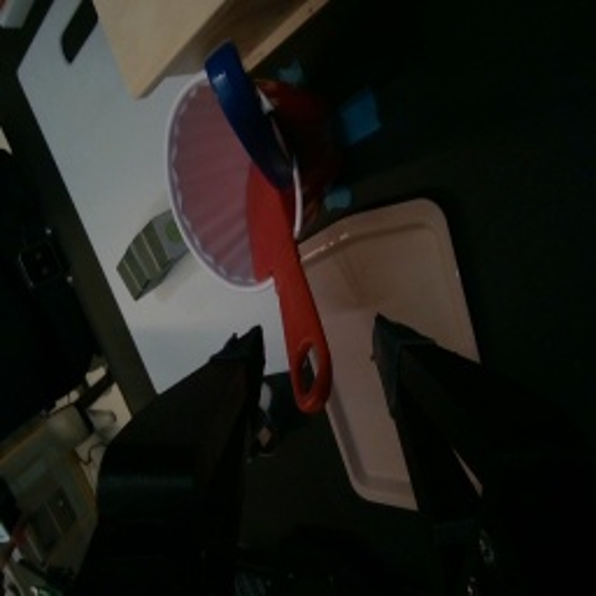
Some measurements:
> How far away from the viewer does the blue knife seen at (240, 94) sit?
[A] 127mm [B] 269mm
A
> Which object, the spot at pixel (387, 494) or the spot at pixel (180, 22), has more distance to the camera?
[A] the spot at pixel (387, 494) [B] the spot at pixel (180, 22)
A
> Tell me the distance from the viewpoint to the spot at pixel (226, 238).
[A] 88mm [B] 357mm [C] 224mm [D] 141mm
C
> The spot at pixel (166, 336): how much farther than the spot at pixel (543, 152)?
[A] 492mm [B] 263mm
B
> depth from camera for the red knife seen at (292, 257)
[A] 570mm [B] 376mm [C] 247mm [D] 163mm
D
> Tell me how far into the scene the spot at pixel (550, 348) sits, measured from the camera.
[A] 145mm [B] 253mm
B
